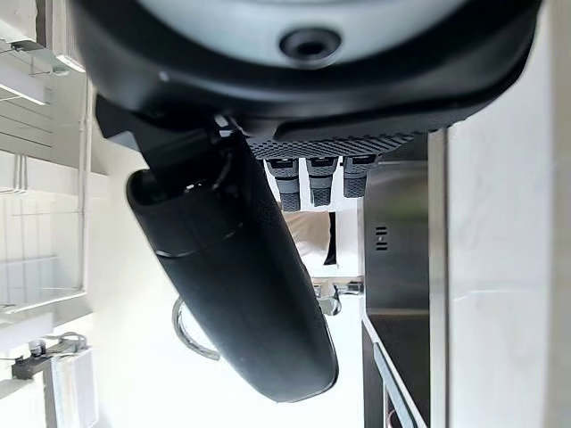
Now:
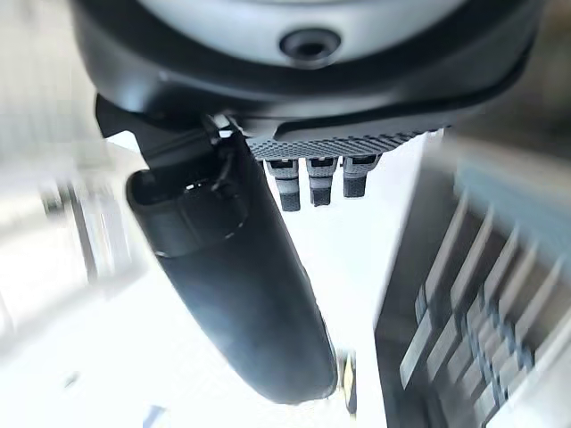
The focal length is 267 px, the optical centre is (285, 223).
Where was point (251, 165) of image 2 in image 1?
on the gripper
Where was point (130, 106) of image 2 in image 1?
on the gripper
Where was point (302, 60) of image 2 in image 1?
on the gripper
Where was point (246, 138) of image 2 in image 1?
on the gripper
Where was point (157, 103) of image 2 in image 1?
on the gripper
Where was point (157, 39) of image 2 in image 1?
on the gripper
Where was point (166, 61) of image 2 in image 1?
on the gripper
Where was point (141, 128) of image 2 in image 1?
on the gripper
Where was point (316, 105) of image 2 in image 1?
on the gripper
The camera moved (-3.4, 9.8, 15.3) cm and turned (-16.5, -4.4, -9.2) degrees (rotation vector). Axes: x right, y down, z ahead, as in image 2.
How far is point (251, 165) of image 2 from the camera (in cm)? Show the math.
Match in image 1: it moves with the camera, so can't triangulate
Estimated depth ~ 6.3 cm
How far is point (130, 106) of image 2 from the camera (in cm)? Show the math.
Match in image 1: it moves with the camera, so can't triangulate
Estimated depth ~ 5.1 cm
